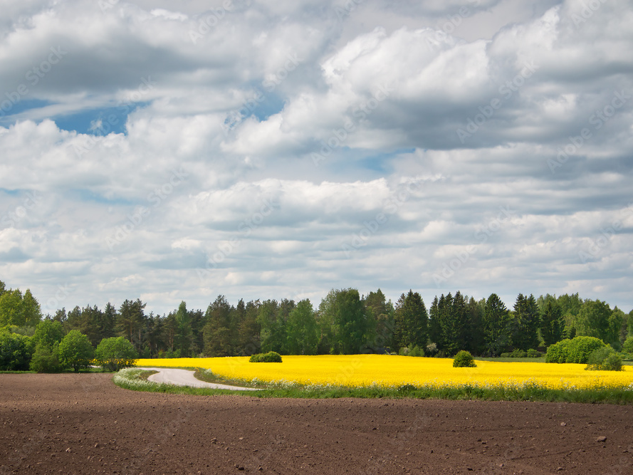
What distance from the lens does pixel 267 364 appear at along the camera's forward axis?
54869 millimetres

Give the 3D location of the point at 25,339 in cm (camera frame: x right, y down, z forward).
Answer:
(-3477, 1218, 5997)

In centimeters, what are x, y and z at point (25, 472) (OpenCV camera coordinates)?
(-660, 532, 1137)

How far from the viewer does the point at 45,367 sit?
55.2 m

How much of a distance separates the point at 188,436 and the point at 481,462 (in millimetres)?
8452

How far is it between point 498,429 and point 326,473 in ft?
22.2

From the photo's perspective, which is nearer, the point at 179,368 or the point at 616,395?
the point at 616,395

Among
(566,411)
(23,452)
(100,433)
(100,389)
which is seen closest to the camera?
(23,452)

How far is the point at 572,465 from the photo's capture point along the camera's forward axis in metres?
12.6

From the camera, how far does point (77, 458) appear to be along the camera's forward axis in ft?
41.8

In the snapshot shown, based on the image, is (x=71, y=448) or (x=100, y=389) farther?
(x=100, y=389)

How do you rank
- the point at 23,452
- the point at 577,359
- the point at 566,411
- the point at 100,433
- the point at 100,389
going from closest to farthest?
1. the point at 23,452
2. the point at 100,433
3. the point at 566,411
4. the point at 100,389
5. the point at 577,359

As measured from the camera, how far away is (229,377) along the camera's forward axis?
133 feet

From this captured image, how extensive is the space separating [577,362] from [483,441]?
44.1 metres

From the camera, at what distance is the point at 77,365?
56.9 meters

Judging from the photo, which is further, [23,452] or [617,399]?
[617,399]

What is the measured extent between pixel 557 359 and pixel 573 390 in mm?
37366

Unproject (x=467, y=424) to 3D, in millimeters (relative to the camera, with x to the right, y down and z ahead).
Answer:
(4909, 6107, 16764)

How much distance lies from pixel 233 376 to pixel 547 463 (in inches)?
1218

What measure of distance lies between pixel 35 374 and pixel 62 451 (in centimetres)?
4605

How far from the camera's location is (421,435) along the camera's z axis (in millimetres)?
15693

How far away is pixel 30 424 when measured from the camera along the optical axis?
1591 centimetres

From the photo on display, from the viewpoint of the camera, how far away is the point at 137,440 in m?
14.9
